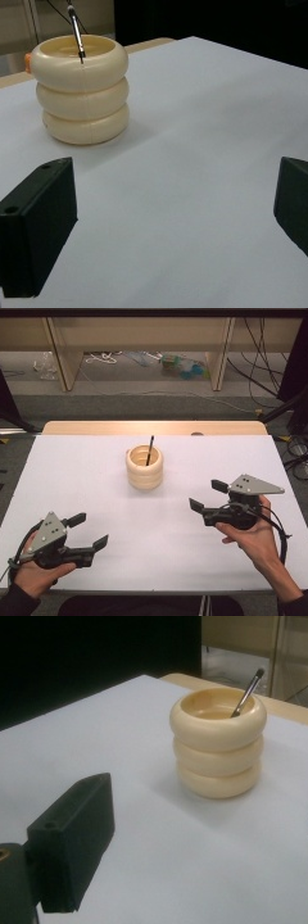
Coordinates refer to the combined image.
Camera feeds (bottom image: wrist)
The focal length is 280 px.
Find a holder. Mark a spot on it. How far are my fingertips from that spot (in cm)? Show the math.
Where the fingertips would meet: pixel (209, 785), depth ≈ 11.2 cm
Holder: pixel (218, 745), depth ≈ 27.0 cm
Forward = object depth - fingertip depth = 27.0 - 11.2 = 15.8 cm
Right of the fingertips ≈ 2.2 cm
Down from the fingertips ≈ -3.0 cm
Total distance = sqrt(forward^2 + right^2 + down^2) = sqrt(15.8^2 + 2.2^2 + (-3.0)^2) = 16.2 cm
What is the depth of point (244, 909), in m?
0.23
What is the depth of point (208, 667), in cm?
253.9
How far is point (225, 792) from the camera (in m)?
0.31
